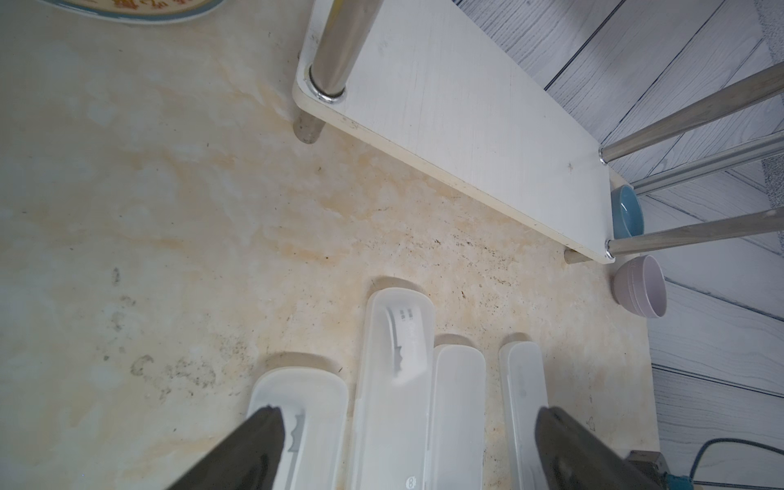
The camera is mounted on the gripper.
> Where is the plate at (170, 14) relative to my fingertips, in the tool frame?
left 165 millimeters, up 146 millimeters, forward 187 millimeters
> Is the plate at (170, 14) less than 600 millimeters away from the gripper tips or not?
yes
